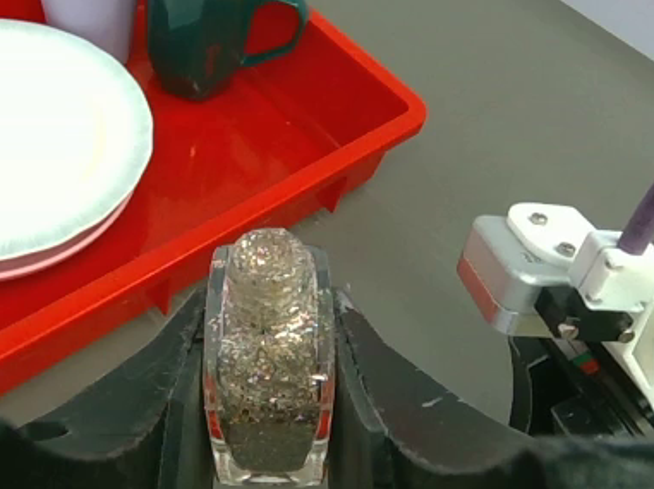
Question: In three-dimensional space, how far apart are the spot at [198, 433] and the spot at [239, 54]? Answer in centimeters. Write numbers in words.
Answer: forty-three centimetres

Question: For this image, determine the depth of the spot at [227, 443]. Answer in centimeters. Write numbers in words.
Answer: eleven centimetres

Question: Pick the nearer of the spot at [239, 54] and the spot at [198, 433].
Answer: the spot at [198, 433]

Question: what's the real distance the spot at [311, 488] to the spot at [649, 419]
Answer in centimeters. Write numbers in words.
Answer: twenty centimetres

